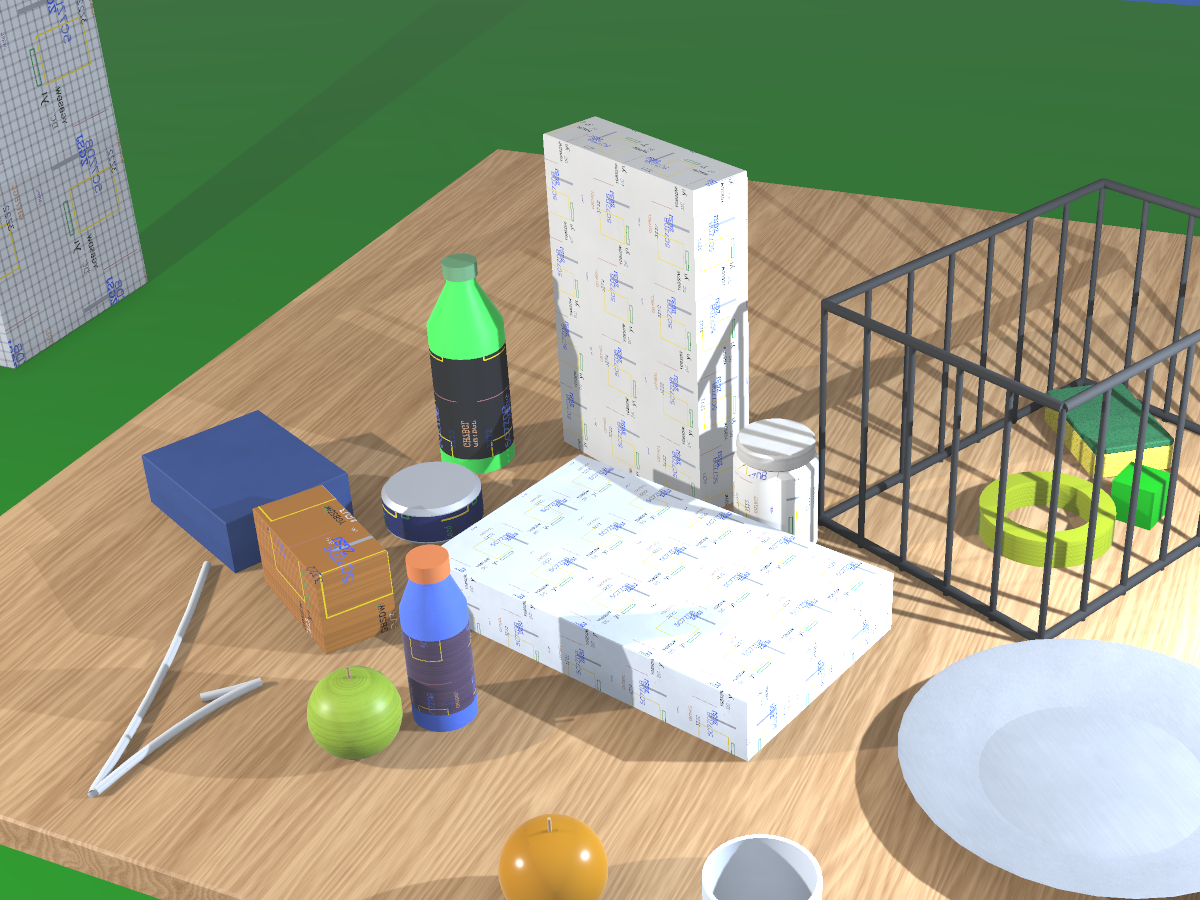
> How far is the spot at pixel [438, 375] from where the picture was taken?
It's roughly 5.0 feet from the lens.
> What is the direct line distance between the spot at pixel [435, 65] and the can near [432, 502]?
The distance is about 12.6 feet.
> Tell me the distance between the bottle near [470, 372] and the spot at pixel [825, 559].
Close to 1.2 feet.
